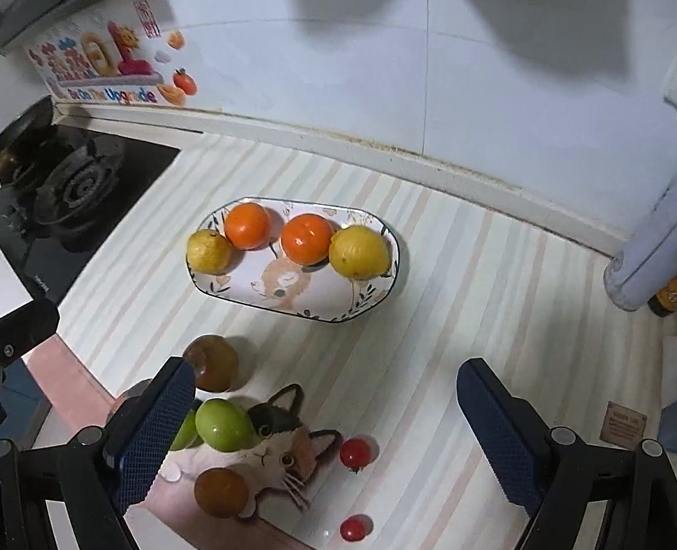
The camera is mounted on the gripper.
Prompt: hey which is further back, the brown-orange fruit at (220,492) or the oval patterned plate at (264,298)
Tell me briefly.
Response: That's the oval patterned plate.

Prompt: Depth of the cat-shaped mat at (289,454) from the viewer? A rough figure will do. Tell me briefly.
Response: 13 inches.

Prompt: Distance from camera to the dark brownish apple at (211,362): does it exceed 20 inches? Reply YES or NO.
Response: NO

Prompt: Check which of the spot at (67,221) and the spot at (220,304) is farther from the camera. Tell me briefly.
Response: The spot at (67,221) lies farther out.

